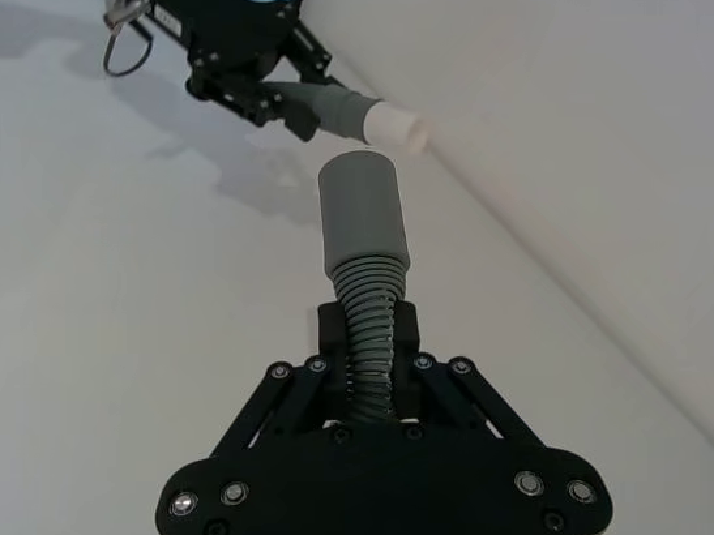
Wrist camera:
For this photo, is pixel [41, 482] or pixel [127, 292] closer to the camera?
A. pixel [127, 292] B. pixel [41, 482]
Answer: B
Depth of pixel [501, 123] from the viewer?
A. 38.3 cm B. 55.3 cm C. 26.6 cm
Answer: B
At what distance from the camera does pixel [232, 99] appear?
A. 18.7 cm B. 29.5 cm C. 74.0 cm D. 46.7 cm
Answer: B
